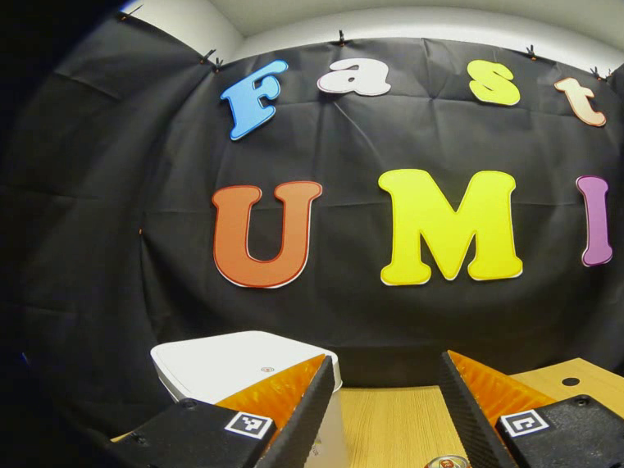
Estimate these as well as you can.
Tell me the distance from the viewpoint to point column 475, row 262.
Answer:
Roughly 51.1 centimetres
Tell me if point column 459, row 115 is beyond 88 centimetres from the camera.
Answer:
No
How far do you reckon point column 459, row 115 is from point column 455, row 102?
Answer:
Roughly 6.5 centimetres
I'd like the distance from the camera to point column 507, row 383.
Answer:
Roughly 7.2 centimetres
